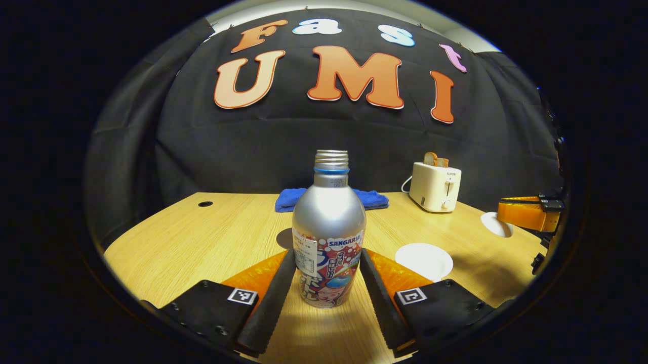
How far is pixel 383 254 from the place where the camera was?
0.24 meters

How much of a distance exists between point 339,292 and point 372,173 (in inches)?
20.46

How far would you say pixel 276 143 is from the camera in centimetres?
50.3

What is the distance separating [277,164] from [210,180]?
288 mm

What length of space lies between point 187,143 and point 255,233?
0.52 metres

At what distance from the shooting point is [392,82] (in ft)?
1.49

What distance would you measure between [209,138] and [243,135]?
14.3cm

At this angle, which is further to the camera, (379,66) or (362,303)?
(379,66)

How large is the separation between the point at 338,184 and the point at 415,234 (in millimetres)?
289

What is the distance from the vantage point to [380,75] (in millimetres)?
442

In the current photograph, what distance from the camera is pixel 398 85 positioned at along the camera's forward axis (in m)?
0.46

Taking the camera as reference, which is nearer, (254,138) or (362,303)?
(362,303)

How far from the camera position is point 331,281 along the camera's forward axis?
0.11 metres

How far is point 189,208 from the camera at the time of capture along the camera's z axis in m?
0.37

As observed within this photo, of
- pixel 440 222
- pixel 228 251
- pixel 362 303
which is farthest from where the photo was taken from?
pixel 440 222

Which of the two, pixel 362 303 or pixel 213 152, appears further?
pixel 213 152

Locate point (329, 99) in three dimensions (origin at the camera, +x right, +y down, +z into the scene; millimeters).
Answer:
(19, -315, 464)

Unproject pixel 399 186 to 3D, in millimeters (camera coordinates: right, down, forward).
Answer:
(319, 11, 630)

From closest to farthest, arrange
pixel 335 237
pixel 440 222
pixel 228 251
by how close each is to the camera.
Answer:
1. pixel 335 237
2. pixel 228 251
3. pixel 440 222

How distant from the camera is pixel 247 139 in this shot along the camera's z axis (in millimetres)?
487

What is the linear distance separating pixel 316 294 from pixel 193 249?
0.24m

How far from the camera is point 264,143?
0.50 m

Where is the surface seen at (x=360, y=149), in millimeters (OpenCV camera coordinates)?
(130, -137, 543)
